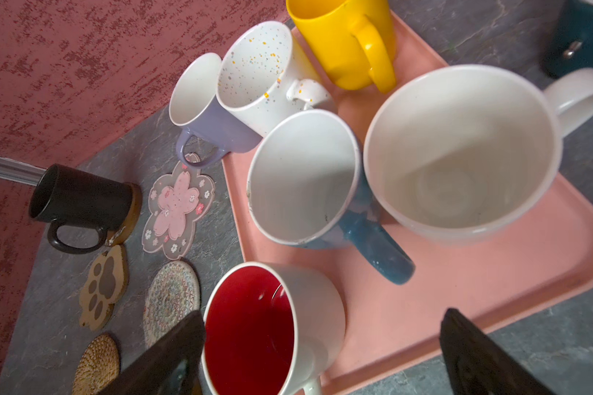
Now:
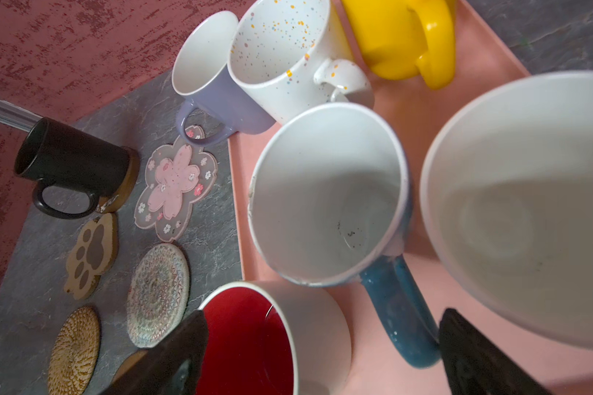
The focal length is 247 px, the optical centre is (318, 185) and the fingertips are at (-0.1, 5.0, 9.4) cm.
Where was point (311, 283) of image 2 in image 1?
[304, 240]
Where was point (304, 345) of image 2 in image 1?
[302, 305]
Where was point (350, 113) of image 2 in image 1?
[316, 117]
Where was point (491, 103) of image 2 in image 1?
[405, 95]
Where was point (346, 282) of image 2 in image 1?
[332, 244]
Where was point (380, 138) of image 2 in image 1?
[341, 134]
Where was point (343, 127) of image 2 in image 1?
[312, 130]
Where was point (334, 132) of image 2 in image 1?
[306, 133]
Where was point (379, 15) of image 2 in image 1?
[332, 42]
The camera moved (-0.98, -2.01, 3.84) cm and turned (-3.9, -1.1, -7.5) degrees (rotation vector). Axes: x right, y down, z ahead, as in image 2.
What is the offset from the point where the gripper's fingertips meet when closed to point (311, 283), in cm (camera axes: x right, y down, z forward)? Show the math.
Match in image 1: (304, 240)
Lens distortion: small
Without the rotation = (304, 240) rotated by (3.9, 1.1, 7.5) degrees = (303, 221)
Shift in y = 221 - 283 = -62 px
Pixels from centre = 221 - 185 = 36 px
Depth = (focal length * move down - pixels from centre * move ahead) / shift = (247 * (-2.01) - 36 * 3.84) / (-62) = (-496.47 - 138.24) / (-62) = -634.71 / (-62) = 10.2 cm
Right of the camera ≈ -0.3 cm
Down from the camera ≈ 3.8 cm
Offset = (right, down, depth) - fingertips = (-0.3, 3.8, 10.2) - (-0.1, 5.0, 9.4) = (-0.2, -1.2, 0.8) cm
Would the fingertips close on that exact spot? maybe
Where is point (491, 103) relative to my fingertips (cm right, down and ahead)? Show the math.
Match in image 1: (405, 95)
Lens distortion: small
Without the rotation = (405, 95) rotated by (3.9, 1.1, 7.5) degrees = (425, 88)
Shift in x = 425 - 491 = -66 px
Pixels from centre = 425 - 318 = 107 px
Depth = (focal length * move right - pixels from centre * move ahead) / shift = (247 * (-0.98) - 107 * 3.84) / (-66) = (-242.06 - 410.88) / (-66) = -652.94 / (-66) = 9.9 cm
Right of the camera ≈ 6.9 cm
Down from the camera ≈ -3.1 cm
Offset = (right, down, depth) - fingertips = (6.9, -3.1, 9.9) - (-0.1, 5.0, 9.4) = (7.0, -8.1, 0.5) cm
Would the fingertips close on that exact spot? no
